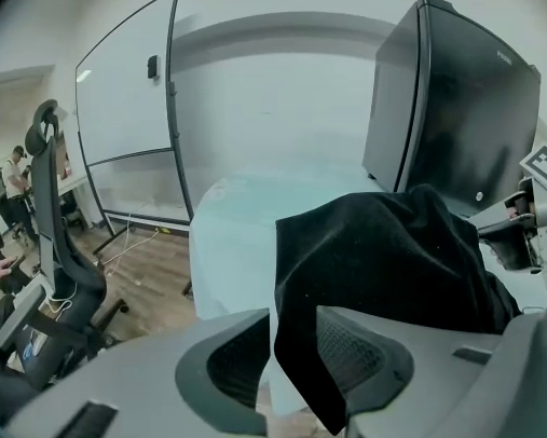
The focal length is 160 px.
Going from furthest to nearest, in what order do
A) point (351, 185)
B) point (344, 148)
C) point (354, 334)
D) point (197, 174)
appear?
point (197, 174), point (344, 148), point (351, 185), point (354, 334)

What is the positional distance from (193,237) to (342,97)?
0.91 m

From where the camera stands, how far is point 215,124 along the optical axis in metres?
0.91

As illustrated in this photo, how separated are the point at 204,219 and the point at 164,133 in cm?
71.8

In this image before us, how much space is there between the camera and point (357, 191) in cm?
39.3

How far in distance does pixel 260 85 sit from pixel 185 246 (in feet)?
4.29

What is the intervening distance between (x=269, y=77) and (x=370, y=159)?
2.285 feet

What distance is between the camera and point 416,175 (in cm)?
25.0

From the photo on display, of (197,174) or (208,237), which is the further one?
(197,174)

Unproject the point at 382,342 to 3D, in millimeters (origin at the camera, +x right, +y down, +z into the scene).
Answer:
(44, 52, 48)

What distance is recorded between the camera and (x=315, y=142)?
0.83m

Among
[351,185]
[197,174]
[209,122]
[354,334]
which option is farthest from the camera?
[197,174]

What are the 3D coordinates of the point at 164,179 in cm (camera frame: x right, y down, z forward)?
(-87.5, -31.7, 118.5)

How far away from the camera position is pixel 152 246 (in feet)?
4.34

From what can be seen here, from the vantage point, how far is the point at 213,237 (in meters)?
0.26

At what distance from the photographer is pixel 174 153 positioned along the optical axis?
0.73 m

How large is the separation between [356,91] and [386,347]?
0.99 meters

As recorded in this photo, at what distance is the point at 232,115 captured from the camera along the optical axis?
2.829 feet

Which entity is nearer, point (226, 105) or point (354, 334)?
point (354, 334)

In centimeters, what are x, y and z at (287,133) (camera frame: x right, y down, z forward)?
(6.9, -47.6, 84.1)

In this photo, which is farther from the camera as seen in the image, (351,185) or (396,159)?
(351,185)

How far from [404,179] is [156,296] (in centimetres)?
134.6

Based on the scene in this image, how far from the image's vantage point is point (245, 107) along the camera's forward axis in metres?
0.82
